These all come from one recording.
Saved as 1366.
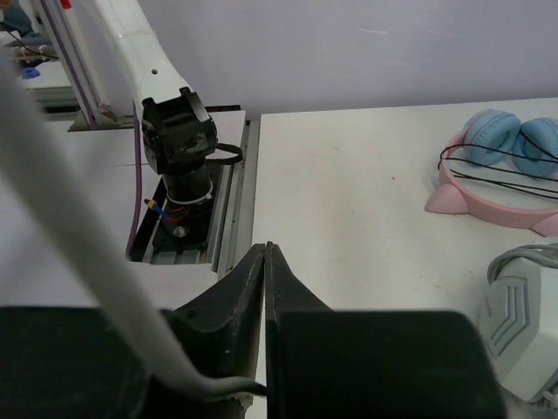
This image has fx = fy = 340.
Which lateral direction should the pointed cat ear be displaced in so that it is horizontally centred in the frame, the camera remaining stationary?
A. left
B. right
A
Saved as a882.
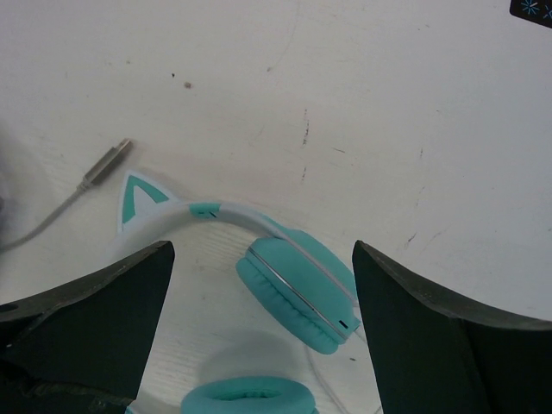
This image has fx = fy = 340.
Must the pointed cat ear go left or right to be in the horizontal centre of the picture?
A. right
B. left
A
